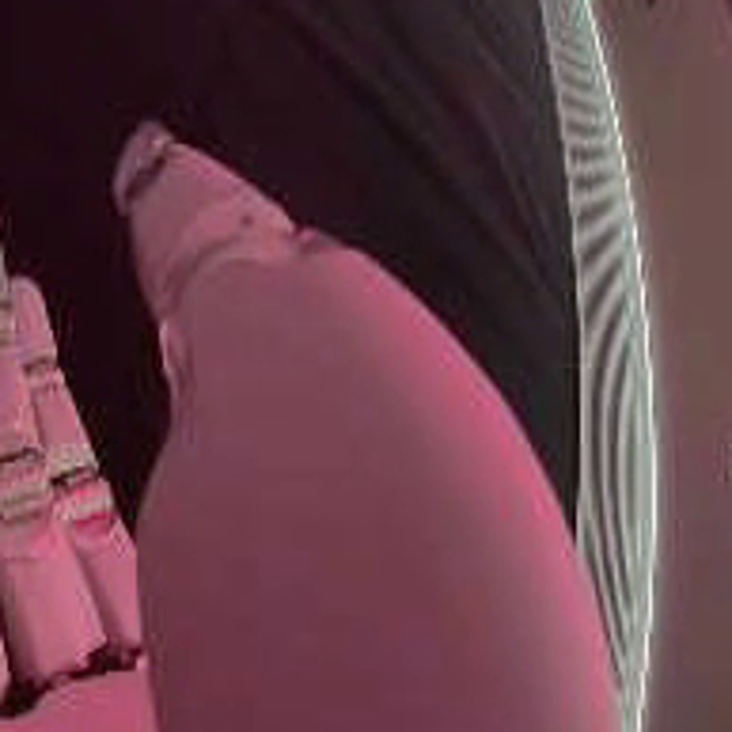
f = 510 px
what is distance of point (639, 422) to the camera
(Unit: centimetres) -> 139.9 centimetres
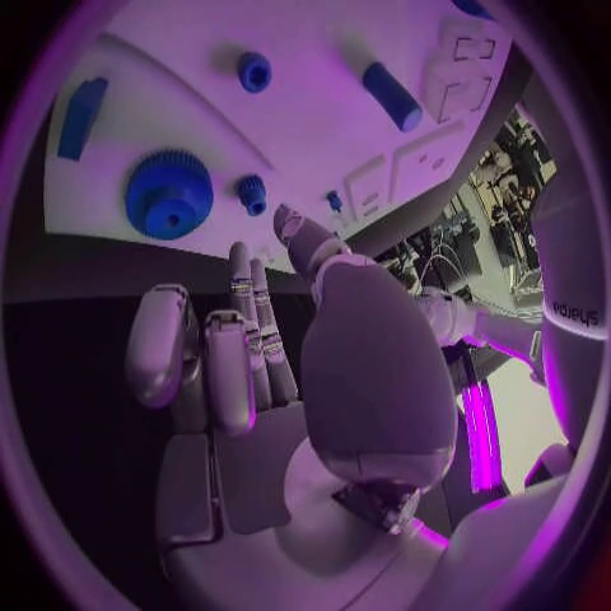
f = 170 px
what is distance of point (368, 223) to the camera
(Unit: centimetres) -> 31.6 centimetres
